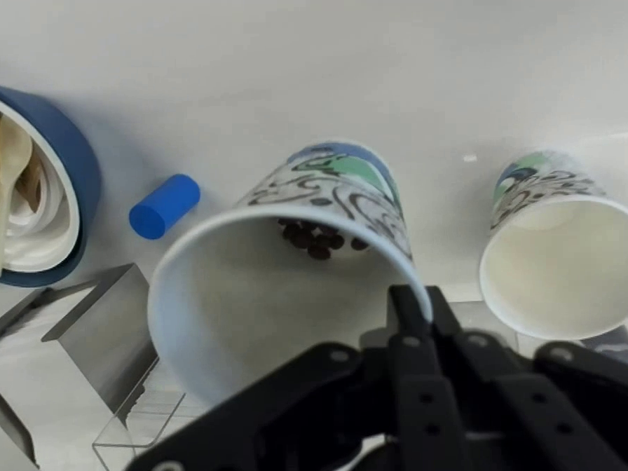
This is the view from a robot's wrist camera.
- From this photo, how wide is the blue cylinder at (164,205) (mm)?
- 28 mm
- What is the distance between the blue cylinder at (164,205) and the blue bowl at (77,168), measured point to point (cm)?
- 7.6 cm
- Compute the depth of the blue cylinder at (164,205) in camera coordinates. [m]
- 0.379 m
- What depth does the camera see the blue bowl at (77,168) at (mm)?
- 390 mm
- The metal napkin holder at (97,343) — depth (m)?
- 0.435 m
